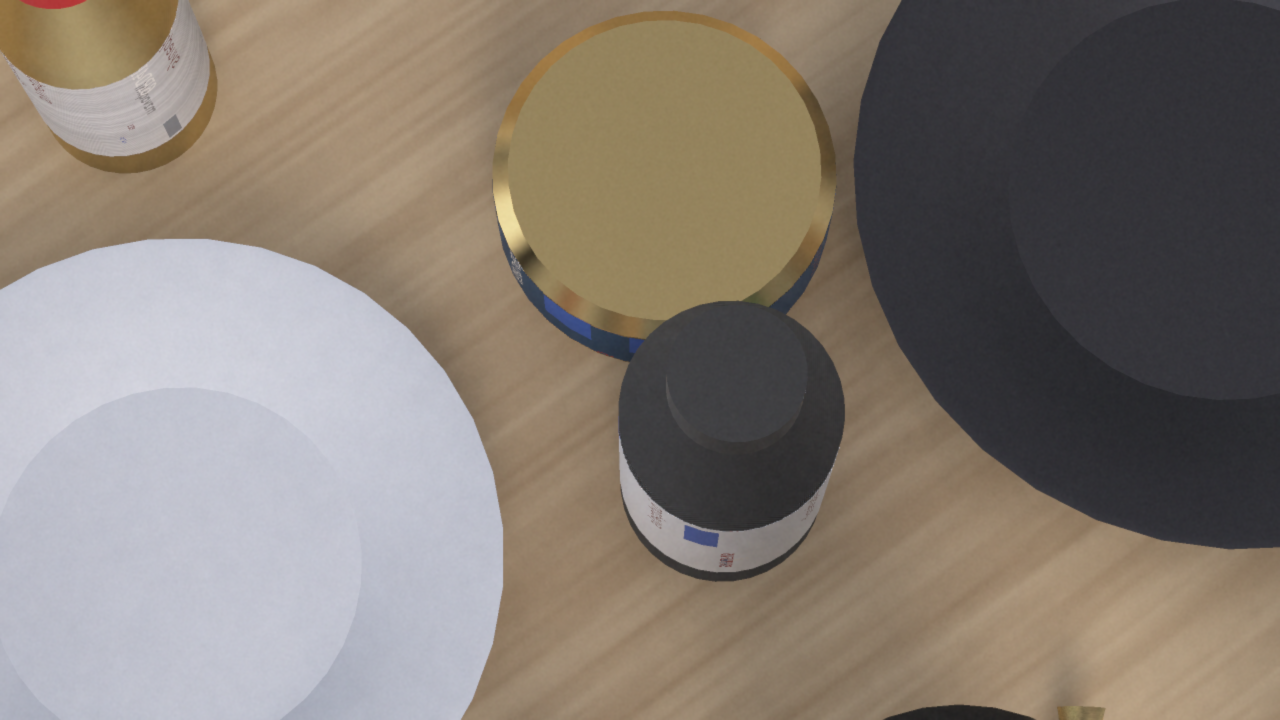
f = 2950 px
Question: What distance is the can near [661, 177] from the camera at, in centimeters?
Answer: approx. 72.4cm

Question: What's the distance to the point at [400, 641] from the camera position, in centimeters?
Answer: approx. 72.1cm

Question: Hey, which is nearer the camera, the bottle near [727, 439] or the point at [1236, 97]?
Answer: the bottle near [727, 439]

Question: Work out how far the bottle near [727, 439] is from the can near [661, 177]. (in centimeters)
Answer: approx. 11.9cm

